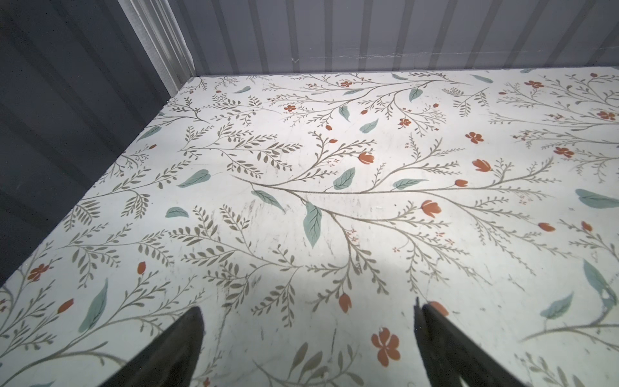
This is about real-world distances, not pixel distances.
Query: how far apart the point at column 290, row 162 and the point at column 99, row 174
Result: 25.4 centimetres
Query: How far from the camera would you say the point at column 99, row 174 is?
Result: 27.6 centimetres
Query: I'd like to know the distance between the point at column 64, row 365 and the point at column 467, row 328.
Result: 24.5 centimetres
